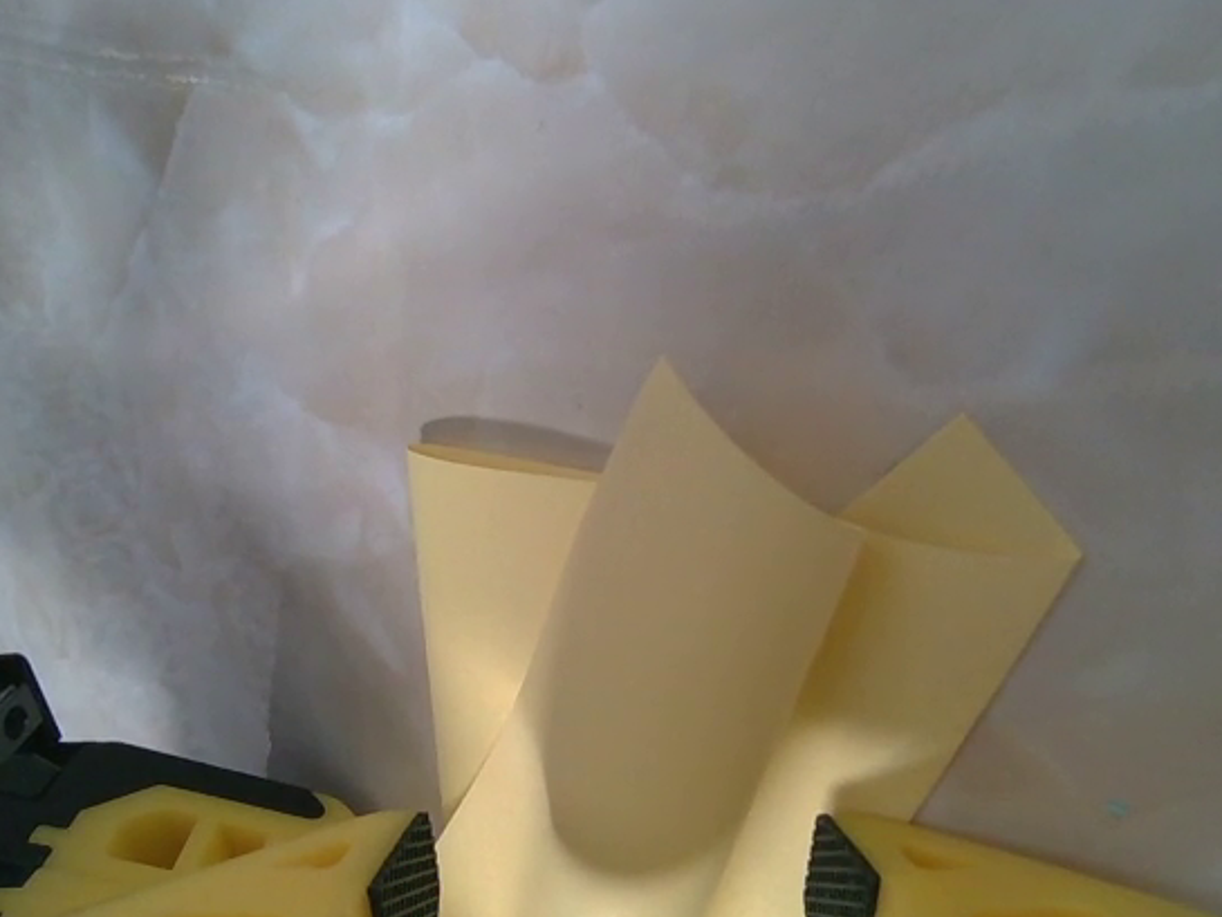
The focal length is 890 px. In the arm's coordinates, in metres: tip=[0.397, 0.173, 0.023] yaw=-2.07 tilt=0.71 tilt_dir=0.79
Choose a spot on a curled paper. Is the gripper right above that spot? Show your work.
Curled paper: at (680, 646)
Spot straight below the gripper: (682, 813)
Gap right in the picture ≈ -0.001 m
Gap up in the picture ≈ 0.020 m
Picture right, in the arm's axes = (cos(yaw), sin(yaw)) = (cos(-2.07), sin(-2.07)) = (-0.479, -0.878)
Picture up, in the arm's axes = (-sin(yaw), cos(yaw)) = (0.878, -0.479)
Move = gap right · picture right + gap up · picture up = -0.001 · (-0.479, -0.878) + 0.020 · (0.878, -0.479) = (0.018, -0.009) m
Goal = tip + move = (0.397, 0.173) + (0.018, -0.009) = (0.415, 0.164) m
Length of the move = √(0.018² + (-0.009)²) = 0.02012 m
Lined up (within 0.02 m)? 0.02012 ≥ 0.02, so no
